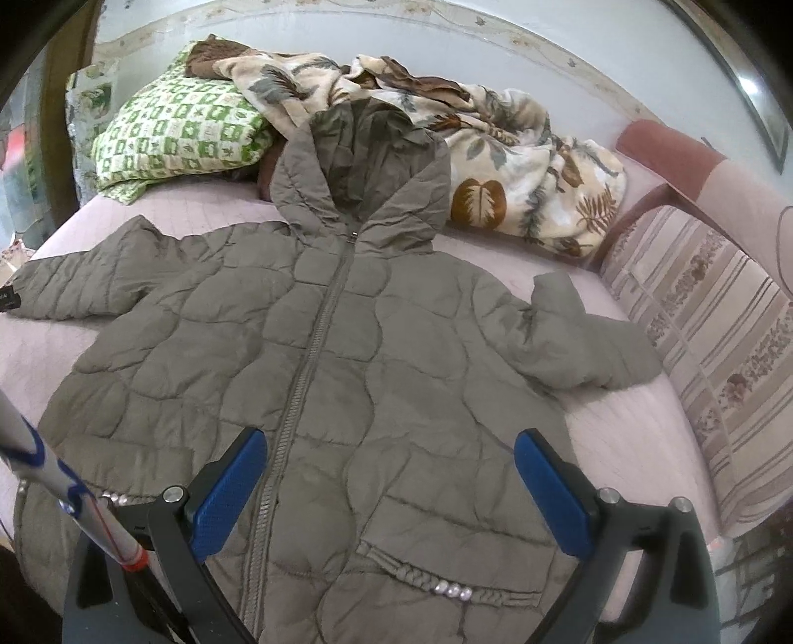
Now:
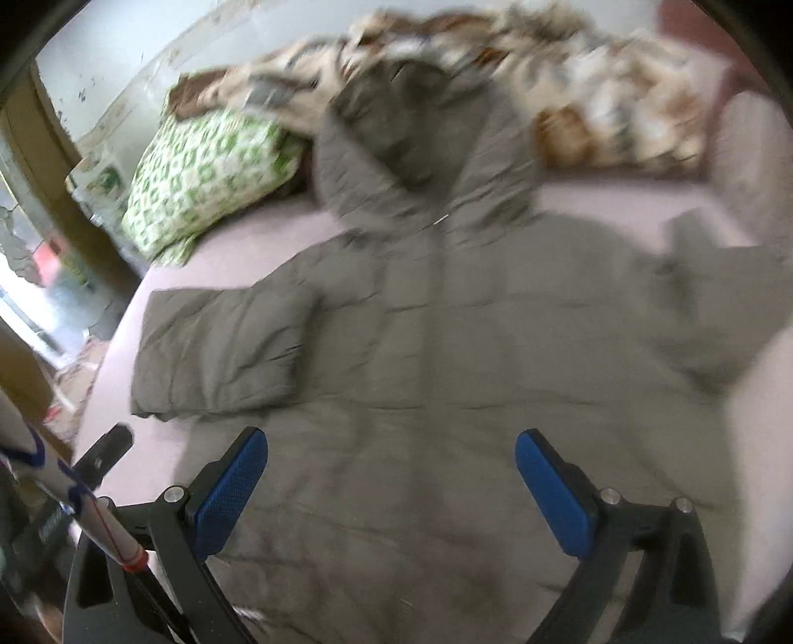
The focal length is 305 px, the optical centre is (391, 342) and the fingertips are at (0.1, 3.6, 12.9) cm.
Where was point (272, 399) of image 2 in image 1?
[184, 315]
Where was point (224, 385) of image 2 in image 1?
[135, 299]
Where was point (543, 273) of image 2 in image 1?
[422, 288]
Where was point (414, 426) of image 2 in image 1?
[294, 359]
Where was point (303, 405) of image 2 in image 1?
[210, 323]
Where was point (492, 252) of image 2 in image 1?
[387, 265]
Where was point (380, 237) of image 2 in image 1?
[305, 230]
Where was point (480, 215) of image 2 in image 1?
[385, 236]
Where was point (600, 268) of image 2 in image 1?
[471, 296]
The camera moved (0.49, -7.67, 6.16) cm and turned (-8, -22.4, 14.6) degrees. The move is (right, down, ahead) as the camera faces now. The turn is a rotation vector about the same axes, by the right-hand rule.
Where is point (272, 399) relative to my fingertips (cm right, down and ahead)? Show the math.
In image 1: (184, 315)
Lens distortion: significant, but it mostly cancels in the depth
Corrected for the turn = (184, 315) rotated by (8, 22.4, -14.6) degrees = (320, 311)
Disparity in y = 311 - 399 = -88 px
Pixels from centre = 311 - 342 = -31 px
Depth = (focal length * move down - pixels from centre * move ahead) / disparity = (305 * (-7.67) - (-31) * 6.16) / (-88) = (-2339.35 - (-190.96)) / (-88) = -2148.39 / (-88) = 24.4 cm
Right of the camera ≈ -10.2 cm
Down from the camera ≈ 4.9 cm
From the fingertips = (right, down, depth) - fingertips = (-10.2, 4.9, 24.4) - (0.1, 3.6, 12.9) = (-10.3, 1.3, 11.5) cm
Between the fingers? no
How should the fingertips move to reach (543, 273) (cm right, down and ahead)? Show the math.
In image 1: (422, 288)
Lens distortion: too large to triangulate
Depth ≈ 26.5 cm
Right of the camera ≈ 14.8 cm
Down from the camera ≈ -6.7 cm
From the fingertips = (right, down, depth) - fingertips = (14.8, -6.7, 26.5) - (0.1, 3.6, 12.9) = (14.7, -10.3, 13.6) cm
Between the fingers? no
